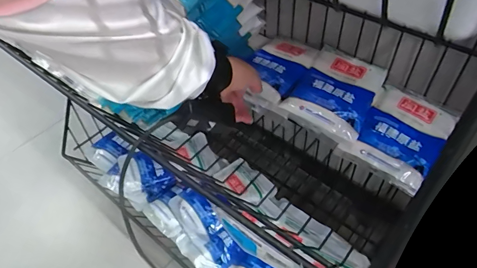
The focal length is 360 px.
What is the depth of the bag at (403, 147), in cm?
51.5
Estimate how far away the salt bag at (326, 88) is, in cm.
56.6
